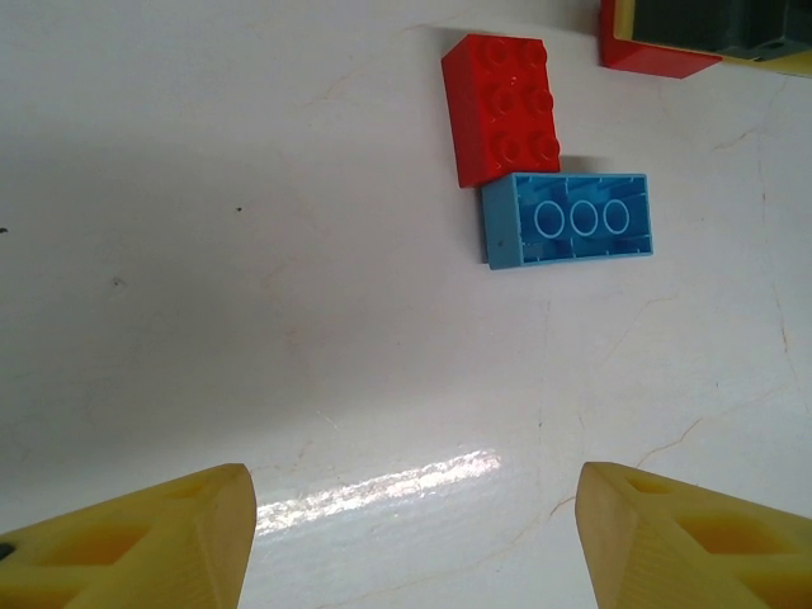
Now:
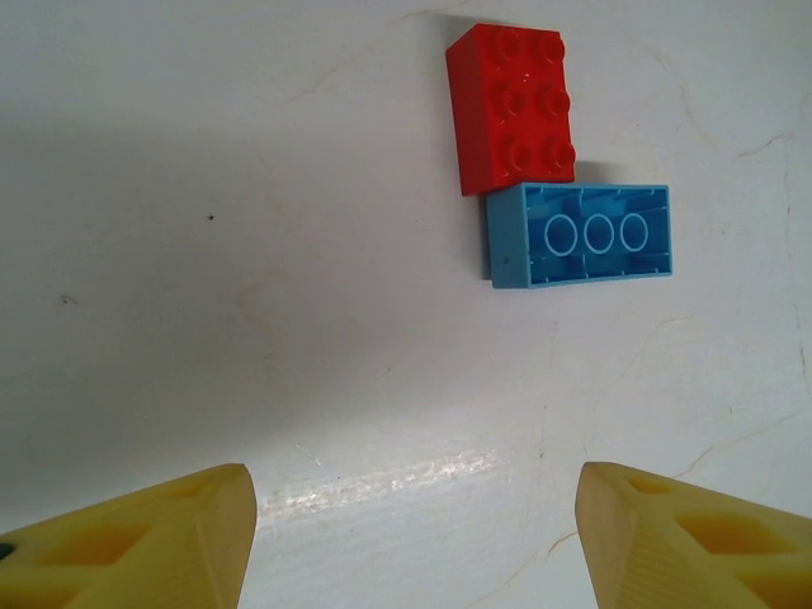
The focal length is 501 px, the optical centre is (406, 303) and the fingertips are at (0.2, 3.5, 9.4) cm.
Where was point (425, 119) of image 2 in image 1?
[425, 120]
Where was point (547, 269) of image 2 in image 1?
[538, 250]
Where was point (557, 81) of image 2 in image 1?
[541, 83]
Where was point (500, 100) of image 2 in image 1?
[491, 101]
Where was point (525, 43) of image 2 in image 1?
[512, 50]
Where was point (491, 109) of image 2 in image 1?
[483, 109]
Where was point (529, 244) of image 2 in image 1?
[521, 227]
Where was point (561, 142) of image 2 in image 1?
[546, 136]
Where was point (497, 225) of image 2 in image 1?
[492, 212]
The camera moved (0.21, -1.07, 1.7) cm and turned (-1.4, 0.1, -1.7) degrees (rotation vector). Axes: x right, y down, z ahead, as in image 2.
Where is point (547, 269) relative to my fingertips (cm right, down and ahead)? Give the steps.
In image 1: (538, 250)
Lens distortion: small
With the camera's turn undone = (538, 250) rotated by (1.4, -0.1, 1.7) degrees = (539, 242)
Parallax in y = 242 − 269 = -27 px
Pixels from centre = 242 − 303 = -61 px
Depth = (focal length × move down − pixels from centre × move ahead) ÷ parallax = (501 × (-1.07) − (-61) × 1.7) ÷ (-27) = (-536.07 − (-103.7)) ÷ (-27) = -432.37 ÷ (-27) = 16.0 cm
Right of the camera = (x − centre x) × depth ÷ focal length = (547 − 406) × 16.0 ÷ 501 = 4.5 cm
Down from the camera = (y − centre y) × depth ÷ focal length = (269 − 303) × 16.0 ÷ 501 = -1.1 cm
Offset = (right, down, depth) − fingertips = (4.5, -1.1, 16.0) − (0.2, 3.5, 9.4) = (4.3, -4.6, 6.6) cm
Between the fingers? no
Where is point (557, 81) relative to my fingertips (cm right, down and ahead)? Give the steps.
In image 1: (541, 83)
Lens distortion: small
With the camera's turn undone = (541, 83) rotated by (1.4, -0.1, 1.7) degrees = (548, 73)
Parallax in x = 548 − 557 = -9 px, too small to triangulate
Depth ≈ 15.6 cm
Right of the camera = (x − centre x) × depth ÷ focal length = (557 − 406) × 15.6 ÷ 501 = 4.7 cm
Down from the camera = (y − centre y) × depth ÷ focal length = (81 − 303) × 15.6 ÷ 501 = -6.9 cm
Offset = (right, down, depth) − fingertips = (4.7, -6.9, 15.6) − (0.2, 3.5, 9.4) = (4.5, -10.4, 6.2) cm
Between the fingers? no
